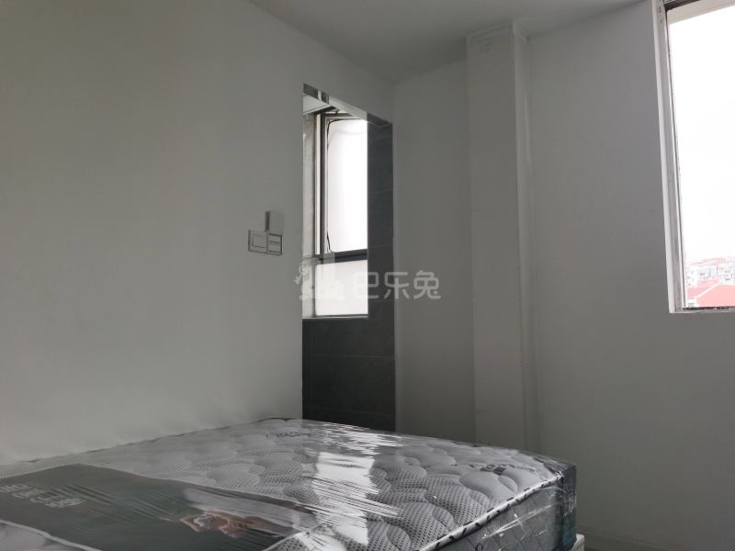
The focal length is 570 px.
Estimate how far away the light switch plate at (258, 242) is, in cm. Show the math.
Edge pixels: (257, 230), (257, 253)
Actual size: about 9.1 cm
Size in the image = 253 - 230 = 23 px
Distance from the camera = focal length * actual size / size in the image = 570 * 9.1 / 23 = 225.5 cm
